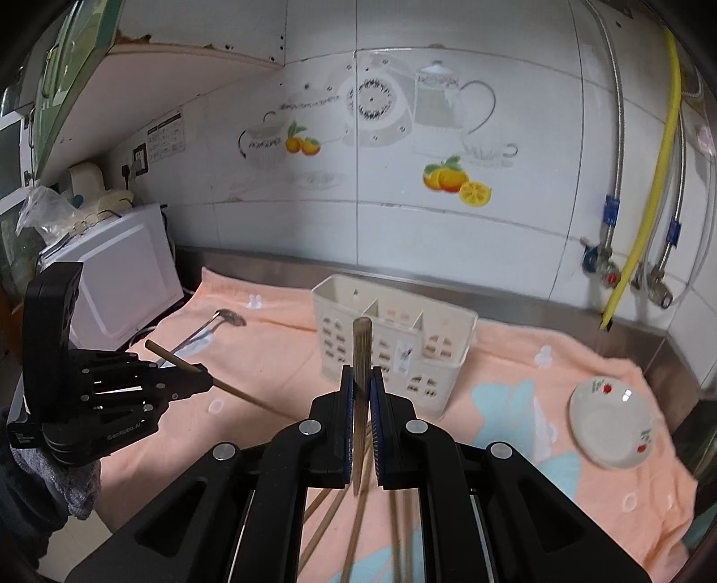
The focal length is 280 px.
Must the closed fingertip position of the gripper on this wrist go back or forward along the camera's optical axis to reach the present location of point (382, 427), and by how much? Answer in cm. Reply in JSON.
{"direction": "back", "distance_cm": 4.8}

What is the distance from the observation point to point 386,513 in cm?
23.2

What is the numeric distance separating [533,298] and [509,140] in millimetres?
243

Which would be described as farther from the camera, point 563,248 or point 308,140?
point 308,140

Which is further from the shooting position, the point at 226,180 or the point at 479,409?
the point at 226,180

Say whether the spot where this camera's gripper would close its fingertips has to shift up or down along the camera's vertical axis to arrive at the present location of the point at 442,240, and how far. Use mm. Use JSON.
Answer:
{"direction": "up", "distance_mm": 134}

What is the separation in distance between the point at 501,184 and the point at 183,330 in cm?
59.4

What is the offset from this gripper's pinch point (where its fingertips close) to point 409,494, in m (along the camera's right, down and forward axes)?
(0.057, 0.173, 0.120)

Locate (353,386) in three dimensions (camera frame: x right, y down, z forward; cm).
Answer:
(-0.2, 3.4, 11.3)

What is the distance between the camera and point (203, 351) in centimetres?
42.8

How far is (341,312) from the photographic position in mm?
313

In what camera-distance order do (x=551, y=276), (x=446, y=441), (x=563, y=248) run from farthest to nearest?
(x=551, y=276) > (x=563, y=248) > (x=446, y=441)

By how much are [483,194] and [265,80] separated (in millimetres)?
401

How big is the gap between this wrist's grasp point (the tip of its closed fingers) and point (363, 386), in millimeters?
15

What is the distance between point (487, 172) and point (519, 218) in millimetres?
80

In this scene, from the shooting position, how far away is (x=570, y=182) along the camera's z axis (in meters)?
0.271

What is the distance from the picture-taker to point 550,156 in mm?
266

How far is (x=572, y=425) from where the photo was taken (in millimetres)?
269

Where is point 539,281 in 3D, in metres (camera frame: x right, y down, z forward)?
(0.285, -0.036, 0.364)

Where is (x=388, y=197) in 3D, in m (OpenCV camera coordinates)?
(0.046, -0.160, 0.389)

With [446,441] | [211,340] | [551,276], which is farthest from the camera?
[211,340]

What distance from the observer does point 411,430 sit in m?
0.077

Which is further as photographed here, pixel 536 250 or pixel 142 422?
pixel 536 250

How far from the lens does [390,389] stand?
1.106ft

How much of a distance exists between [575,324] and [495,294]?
15.7cm

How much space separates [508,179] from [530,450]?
1.206 feet

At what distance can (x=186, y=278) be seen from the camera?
2.036 ft
